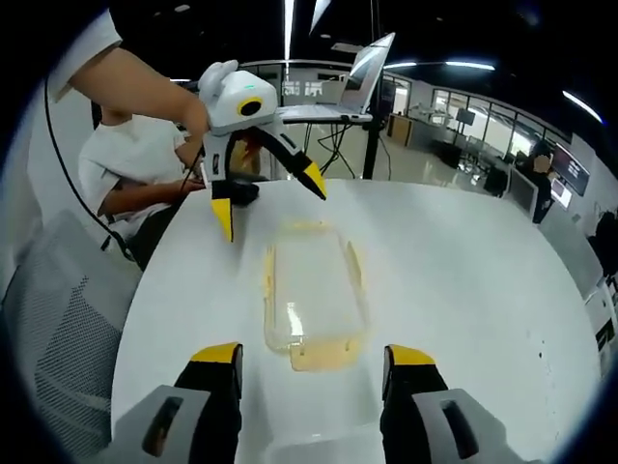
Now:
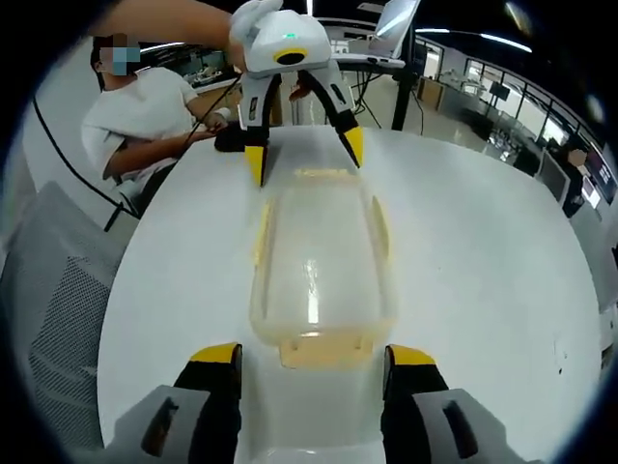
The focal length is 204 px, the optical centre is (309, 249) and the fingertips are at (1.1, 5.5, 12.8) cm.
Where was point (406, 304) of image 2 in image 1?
[379, 316]
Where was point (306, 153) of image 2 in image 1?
[288, 206]
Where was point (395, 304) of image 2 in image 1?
[371, 316]
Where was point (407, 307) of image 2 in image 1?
[381, 318]
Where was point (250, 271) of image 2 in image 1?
[259, 302]
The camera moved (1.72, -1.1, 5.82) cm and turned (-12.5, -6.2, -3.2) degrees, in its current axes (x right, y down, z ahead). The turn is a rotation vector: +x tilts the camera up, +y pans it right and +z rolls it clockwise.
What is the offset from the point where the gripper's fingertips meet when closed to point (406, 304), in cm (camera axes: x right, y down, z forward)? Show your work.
In image 1: (379, 316)
Lens distortion: too large to triangulate
Estimated depth ≈ 15.0 cm
Right of the camera ≈ 7.9 cm
Down from the camera ≈ 4.5 cm
From the fingertips = (right, down, depth) - fingertips = (7.9, 4.5, 15.0) - (1.1, 5.5, 12.8) = (6.8, -1.0, 2.2) cm
Would the fingertips close on that exact spot? no
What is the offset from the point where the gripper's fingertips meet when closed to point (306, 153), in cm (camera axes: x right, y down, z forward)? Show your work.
In image 1: (288, 206)
Lens distortion: too large to triangulate
Estimated depth ≈ 27.7 cm
Right of the camera ≈ -0.5 cm
Down from the camera ≈ -14.1 cm
From the fingertips = (right, down, depth) - fingertips = (-0.5, -14.1, 27.7) - (1.1, 5.5, 12.8) = (-1.6, -19.6, 14.9) cm
Would the fingertips close on that exact spot? no
